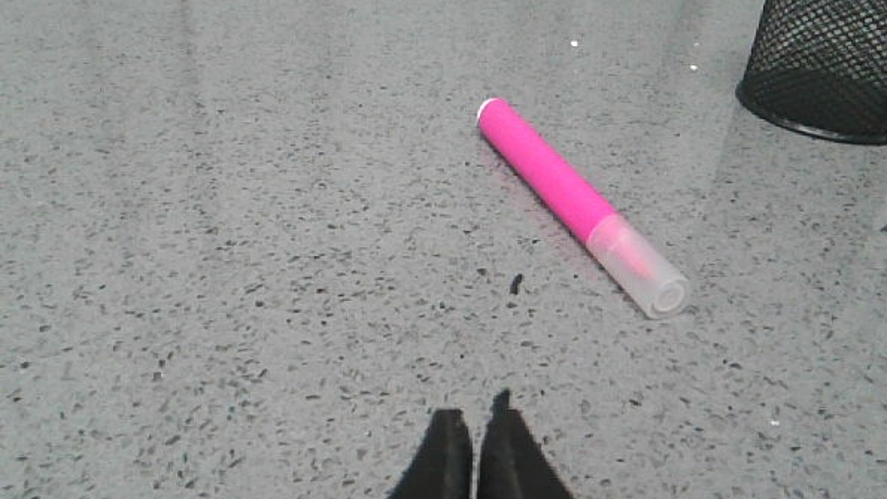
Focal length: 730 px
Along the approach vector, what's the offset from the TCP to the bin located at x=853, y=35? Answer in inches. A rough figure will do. 9 in ahead.
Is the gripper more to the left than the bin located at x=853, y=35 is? yes
